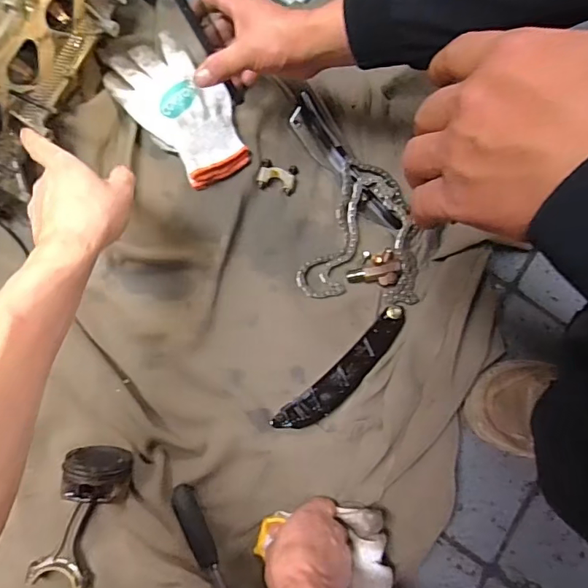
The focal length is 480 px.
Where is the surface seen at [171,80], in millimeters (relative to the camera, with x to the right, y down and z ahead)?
(-149, -261, 582)

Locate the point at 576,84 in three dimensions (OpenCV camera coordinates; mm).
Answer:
(108, -80, 182)

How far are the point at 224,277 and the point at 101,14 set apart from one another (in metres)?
0.338

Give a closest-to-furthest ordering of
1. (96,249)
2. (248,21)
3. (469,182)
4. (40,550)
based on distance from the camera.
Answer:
1. (469,182)
2. (96,249)
3. (248,21)
4. (40,550)

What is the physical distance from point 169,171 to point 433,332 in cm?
38.9

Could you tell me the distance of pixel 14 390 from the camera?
30.9 centimetres

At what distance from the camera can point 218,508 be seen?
0.539 metres

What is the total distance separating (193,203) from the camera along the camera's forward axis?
0.612 metres

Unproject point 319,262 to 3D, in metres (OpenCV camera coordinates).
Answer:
(0.033, -0.039, 0.603)

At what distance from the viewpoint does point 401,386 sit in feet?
1.853

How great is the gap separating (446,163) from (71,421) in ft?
1.603

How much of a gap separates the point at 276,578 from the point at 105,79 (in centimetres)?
58.9

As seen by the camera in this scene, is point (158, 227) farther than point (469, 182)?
Yes

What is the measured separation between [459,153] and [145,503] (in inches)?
19.31

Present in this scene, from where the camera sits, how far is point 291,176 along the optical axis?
610 millimetres

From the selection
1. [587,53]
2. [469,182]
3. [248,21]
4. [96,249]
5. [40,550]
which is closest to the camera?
[587,53]

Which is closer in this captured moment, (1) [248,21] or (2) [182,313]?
(1) [248,21]

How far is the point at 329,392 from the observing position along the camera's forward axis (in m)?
0.570

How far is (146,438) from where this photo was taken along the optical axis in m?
0.544

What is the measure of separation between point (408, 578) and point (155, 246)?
0.492 metres

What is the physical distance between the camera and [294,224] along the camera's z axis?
61.2cm

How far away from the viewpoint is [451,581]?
552 millimetres

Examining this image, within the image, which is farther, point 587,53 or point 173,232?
point 173,232
